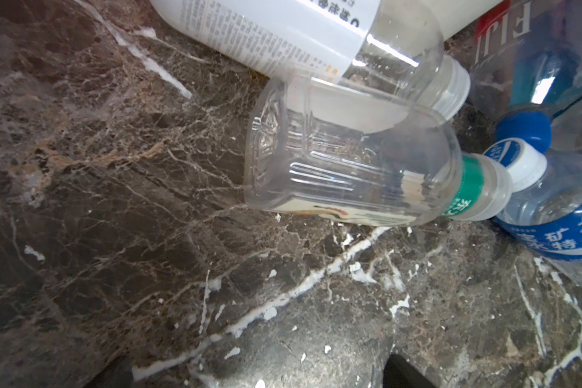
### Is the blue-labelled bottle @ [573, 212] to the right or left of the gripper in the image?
Right

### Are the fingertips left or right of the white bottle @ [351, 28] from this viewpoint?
Left

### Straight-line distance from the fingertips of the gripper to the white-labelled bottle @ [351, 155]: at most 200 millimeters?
Yes

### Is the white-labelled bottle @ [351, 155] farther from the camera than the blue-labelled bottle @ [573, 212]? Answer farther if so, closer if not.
Closer

